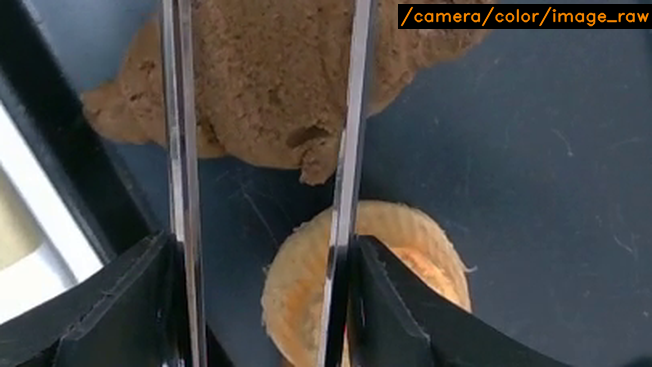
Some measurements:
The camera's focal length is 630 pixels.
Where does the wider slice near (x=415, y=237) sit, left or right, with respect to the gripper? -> right
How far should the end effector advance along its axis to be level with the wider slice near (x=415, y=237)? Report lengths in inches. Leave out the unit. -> 1.0
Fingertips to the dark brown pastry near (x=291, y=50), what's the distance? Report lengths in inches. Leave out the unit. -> 2.1
